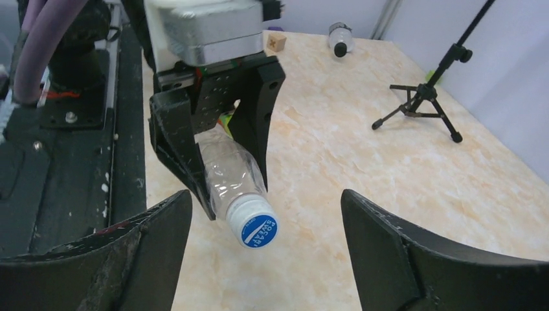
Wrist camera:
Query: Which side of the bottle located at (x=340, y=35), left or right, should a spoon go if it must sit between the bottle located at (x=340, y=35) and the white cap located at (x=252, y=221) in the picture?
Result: Left
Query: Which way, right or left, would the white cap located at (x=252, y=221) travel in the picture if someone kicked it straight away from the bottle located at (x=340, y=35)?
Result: Left
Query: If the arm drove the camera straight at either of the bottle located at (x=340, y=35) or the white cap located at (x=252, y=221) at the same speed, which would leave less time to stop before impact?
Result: The white cap
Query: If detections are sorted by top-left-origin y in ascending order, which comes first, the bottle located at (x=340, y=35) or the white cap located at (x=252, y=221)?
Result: The bottle
